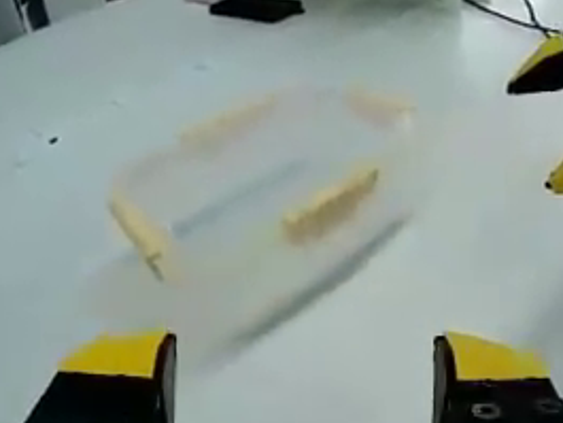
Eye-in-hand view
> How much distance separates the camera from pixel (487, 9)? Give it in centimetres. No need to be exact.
59 centimetres
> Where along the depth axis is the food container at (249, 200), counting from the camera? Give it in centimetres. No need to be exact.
33 centimetres
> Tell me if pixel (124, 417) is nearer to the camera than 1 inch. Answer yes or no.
no
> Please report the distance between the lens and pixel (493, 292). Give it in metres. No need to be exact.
0.24 metres
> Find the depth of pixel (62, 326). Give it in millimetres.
260 millimetres
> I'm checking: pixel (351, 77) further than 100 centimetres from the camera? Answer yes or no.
no
